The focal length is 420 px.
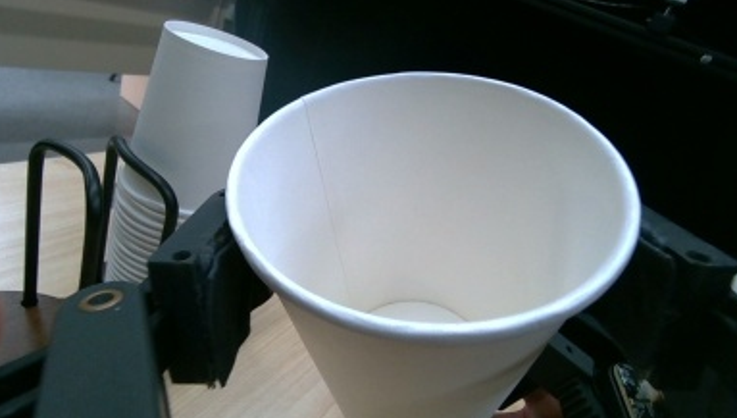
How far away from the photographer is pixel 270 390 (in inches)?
11.19

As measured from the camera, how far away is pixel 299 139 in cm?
10.0

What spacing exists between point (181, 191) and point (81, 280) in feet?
0.206

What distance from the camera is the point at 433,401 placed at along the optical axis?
7.4 centimetres

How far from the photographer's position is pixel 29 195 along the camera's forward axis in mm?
227

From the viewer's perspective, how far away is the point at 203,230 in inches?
3.03

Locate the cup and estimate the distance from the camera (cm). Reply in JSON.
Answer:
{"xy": [426, 209], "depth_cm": 12.9}

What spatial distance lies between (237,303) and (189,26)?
19.9 centimetres

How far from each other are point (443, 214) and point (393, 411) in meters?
0.064

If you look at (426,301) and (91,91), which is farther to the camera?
(91,91)

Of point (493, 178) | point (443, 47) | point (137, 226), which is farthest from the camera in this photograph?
point (443, 47)

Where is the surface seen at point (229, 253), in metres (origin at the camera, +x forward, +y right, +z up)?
(0.077, -0.026, -0.008)

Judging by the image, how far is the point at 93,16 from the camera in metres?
1.299

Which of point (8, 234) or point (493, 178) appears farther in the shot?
point (8, 234)

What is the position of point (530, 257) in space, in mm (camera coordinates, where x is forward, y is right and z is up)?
(103, 40, -12)

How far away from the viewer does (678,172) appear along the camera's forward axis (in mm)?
856

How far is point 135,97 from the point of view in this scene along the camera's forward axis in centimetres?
206.1

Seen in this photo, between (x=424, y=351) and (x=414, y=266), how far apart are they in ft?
0.279
